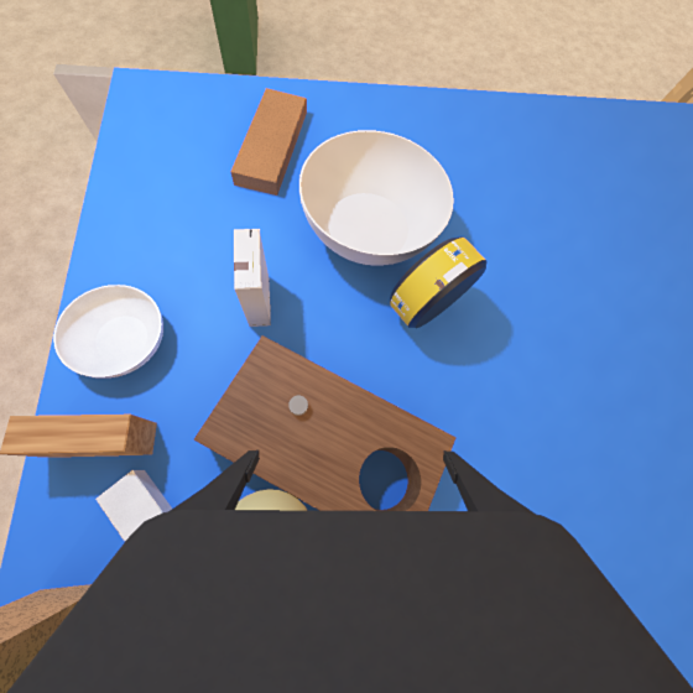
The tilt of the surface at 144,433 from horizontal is 90°.
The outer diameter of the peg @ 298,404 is 1.4 centimetres.
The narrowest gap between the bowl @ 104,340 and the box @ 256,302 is 6.8 centimetres.
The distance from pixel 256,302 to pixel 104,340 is 14.3 centimetres.
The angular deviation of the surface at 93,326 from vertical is 63°.
